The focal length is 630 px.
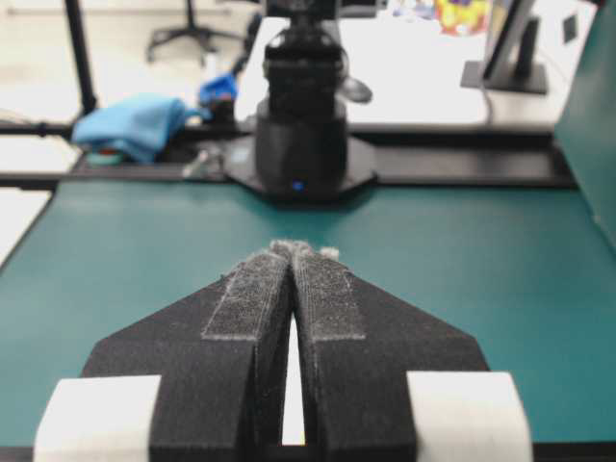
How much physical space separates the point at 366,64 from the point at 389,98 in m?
0.252

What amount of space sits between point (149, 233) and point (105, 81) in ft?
8.514

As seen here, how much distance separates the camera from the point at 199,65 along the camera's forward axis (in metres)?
3.330

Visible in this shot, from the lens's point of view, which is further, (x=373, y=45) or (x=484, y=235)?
(x=373, y=45)

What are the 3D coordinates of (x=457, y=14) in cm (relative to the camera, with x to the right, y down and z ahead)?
(45.3, -66.5, 184.7)

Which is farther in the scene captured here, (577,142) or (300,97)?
(577,142)

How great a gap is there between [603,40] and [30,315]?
757mm

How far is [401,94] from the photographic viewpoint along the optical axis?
126.0cm

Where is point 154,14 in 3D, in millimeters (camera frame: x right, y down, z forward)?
(-1015, -1527, 4240)

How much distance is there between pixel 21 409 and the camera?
1.652 ft

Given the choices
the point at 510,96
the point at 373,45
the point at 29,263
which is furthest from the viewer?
the point at 373,45

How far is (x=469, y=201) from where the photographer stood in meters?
0.829

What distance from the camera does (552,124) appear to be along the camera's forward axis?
106.9 cm

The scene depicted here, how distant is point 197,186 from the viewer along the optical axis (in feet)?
2.805

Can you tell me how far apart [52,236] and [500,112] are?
0.829 meters

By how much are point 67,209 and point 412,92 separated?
754 millimetres

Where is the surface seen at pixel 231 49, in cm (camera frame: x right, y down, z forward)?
(-40.1, -105.1, 345.2)

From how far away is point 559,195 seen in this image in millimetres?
846

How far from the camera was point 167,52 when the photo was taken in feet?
11.655

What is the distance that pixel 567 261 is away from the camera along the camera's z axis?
70.5cm

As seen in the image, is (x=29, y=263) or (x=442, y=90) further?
(x=442, y=90)

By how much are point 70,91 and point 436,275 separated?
284.8 cm

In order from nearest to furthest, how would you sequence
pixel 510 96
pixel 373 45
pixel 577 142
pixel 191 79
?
pixel 577 142 → pixel 510 96 → pixel 373 45 → pixel 191 79
